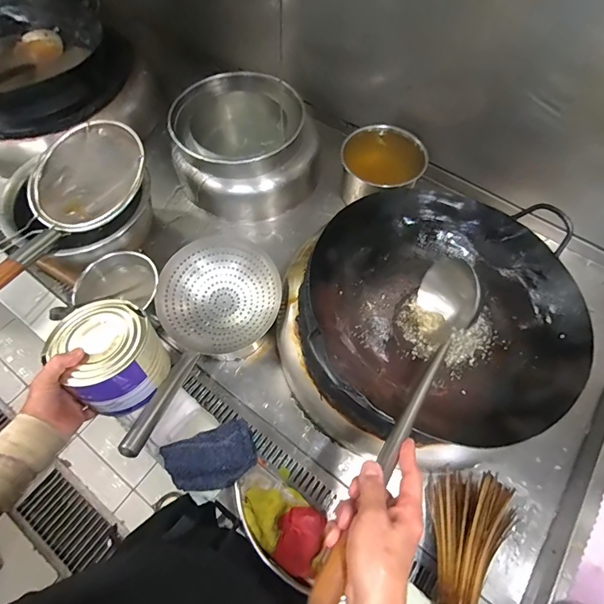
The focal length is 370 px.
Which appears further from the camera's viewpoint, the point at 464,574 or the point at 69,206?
the point at 69,206

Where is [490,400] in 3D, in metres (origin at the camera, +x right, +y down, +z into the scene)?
(0.284, 0.149, 0.560)

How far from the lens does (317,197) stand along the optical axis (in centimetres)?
94.6

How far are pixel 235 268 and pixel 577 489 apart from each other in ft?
2.413

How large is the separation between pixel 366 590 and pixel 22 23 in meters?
1.487

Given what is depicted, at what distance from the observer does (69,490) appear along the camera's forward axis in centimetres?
128.8

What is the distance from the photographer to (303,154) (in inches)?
34.90

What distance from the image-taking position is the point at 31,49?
99.1cm

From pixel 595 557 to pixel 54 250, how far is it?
1040 millimetres

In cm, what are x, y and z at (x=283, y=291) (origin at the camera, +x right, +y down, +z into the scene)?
(-3.6, -2.0, 73.3)

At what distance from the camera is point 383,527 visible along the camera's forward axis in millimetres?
344

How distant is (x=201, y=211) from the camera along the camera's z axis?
940 millimetres

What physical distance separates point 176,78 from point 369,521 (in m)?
1.260

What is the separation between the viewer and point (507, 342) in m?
0.634

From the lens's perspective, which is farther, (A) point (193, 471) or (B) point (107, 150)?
(B) point (107, 150)

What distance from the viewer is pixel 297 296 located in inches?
27.92

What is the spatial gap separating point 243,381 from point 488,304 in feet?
1.610

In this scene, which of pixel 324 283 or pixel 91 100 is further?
pixel 91 100

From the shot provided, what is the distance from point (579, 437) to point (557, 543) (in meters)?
0.198

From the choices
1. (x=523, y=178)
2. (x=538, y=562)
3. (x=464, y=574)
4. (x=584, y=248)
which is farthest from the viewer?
(x=523, y=178)

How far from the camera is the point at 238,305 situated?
0.771m

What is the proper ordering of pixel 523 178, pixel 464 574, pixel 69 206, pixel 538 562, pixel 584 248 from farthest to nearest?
pixel 523 178
pixel 584 248
pixel 69 206
pixel 538 562
pixel 464 574

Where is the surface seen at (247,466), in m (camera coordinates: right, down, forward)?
(-0.087, 0.261, 0.591)
